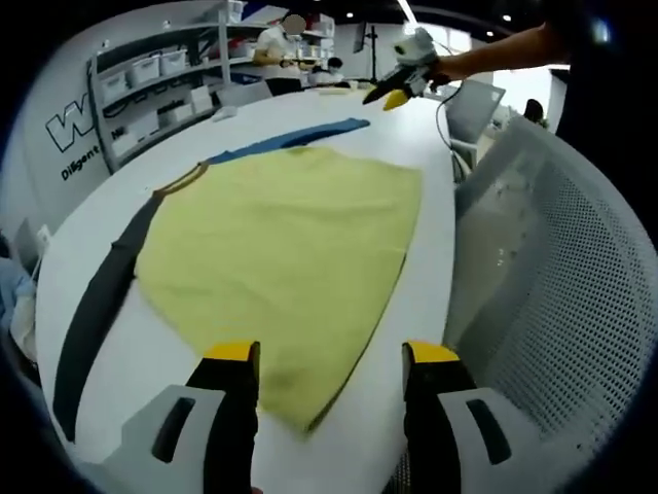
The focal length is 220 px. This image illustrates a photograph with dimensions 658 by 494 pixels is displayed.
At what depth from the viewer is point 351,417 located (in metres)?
0.11

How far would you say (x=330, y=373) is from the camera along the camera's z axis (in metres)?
0.13

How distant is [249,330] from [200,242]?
0.13m

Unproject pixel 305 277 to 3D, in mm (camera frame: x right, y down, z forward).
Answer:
(-23, 26, 185)

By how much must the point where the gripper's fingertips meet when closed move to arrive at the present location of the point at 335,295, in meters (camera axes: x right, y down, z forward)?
(0.004, -0.011, 0.048)

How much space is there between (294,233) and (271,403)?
0.530ft

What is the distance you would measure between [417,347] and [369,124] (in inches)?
23.89

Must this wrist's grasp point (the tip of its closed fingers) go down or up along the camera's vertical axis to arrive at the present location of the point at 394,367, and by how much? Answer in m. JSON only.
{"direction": "down", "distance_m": 0.033}

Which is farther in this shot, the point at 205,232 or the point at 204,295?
the point at 205,232

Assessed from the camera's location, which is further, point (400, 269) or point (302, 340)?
point (400, 269)

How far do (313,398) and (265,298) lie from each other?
88 millimetres

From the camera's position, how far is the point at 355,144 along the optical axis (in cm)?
41.7

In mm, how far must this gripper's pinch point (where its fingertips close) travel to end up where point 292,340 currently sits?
38

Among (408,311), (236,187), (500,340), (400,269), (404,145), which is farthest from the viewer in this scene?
(404,145)

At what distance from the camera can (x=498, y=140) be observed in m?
0.22

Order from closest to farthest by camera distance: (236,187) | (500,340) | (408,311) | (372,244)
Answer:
(500,340), (408,311), (372,244), (236,187)

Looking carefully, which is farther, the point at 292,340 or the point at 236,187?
the point at 236,187

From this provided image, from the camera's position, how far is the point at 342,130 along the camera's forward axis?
1.576 ft

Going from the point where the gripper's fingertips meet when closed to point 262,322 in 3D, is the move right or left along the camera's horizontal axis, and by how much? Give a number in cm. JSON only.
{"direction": "left", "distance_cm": 5.2}

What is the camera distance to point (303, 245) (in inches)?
8.32

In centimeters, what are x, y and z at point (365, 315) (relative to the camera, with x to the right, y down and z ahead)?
(2.4, 5.2, 15.9)

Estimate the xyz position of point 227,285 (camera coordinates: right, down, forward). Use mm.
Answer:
(-94, 35, 177)

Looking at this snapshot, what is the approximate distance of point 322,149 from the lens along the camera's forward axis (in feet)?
1.28

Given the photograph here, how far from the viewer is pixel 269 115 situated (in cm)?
70.8

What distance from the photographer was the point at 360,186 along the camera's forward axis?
29.0cm

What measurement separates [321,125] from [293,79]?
4.539ft
